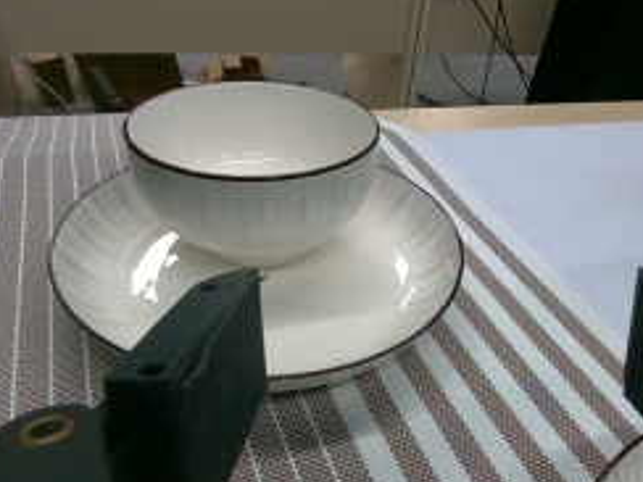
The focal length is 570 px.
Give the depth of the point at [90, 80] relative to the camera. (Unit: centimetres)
194 centimetres
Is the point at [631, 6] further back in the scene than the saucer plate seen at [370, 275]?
Yes
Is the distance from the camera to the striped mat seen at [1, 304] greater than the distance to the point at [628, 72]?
No
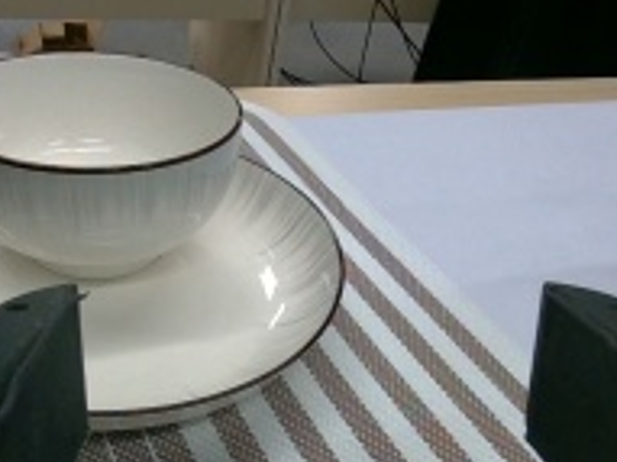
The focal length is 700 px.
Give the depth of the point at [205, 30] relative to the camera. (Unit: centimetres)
220 centimetres
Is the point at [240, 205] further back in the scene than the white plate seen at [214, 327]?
Yes
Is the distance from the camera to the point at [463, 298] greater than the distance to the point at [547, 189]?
No
